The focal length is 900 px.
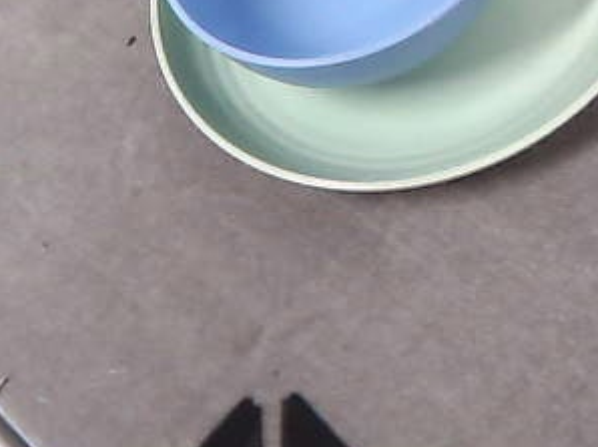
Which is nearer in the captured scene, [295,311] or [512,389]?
[512,389]

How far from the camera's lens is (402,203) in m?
0.33

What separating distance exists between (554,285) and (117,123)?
7.51 inches

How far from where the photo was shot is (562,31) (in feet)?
1.10

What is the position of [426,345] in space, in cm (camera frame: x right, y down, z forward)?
(4.4, 4.2, 31.2)

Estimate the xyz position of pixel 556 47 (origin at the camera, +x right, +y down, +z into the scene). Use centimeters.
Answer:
(9.4, -6.4, 33.2)

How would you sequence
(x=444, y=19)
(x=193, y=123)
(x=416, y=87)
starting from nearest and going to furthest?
1. (x=444, y=19)
2. (x=416, y=87)
3. (x=193, y=123)

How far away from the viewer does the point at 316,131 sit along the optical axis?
1.152 feet

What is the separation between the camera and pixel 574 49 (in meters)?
0.33

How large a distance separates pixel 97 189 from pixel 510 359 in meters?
0.18

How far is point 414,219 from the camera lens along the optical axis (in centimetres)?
33.0

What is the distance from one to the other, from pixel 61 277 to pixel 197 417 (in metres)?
0.09

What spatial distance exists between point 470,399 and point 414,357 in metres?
0.02

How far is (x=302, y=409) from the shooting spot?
0.386ft

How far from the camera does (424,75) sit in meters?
0.35

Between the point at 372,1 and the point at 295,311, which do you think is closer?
the point at 295,311

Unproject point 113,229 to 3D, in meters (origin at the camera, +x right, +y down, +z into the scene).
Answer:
(-0.075, 0.002, 0.364)

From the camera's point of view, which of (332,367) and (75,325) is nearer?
(332,367)

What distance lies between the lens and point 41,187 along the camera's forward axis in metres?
0.38

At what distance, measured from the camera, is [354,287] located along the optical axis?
32.7cm

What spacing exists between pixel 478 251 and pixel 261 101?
107 millimetres

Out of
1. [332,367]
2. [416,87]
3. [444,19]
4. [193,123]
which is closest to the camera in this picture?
[444,19]
